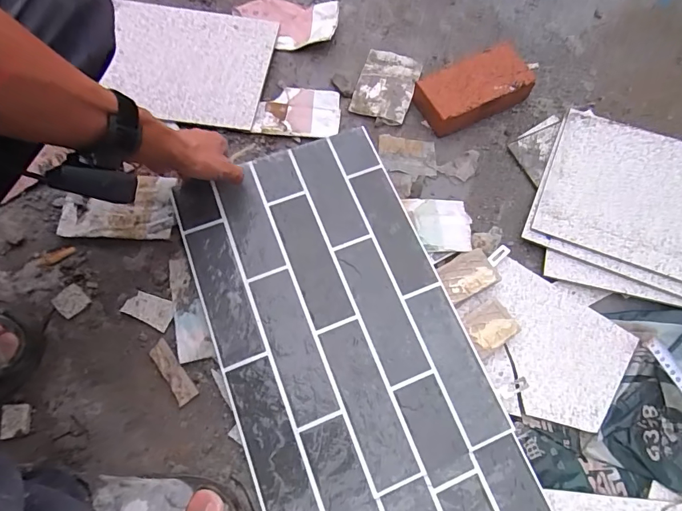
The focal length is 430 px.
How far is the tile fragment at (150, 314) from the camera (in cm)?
58.9
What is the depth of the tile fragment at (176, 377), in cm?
56.5
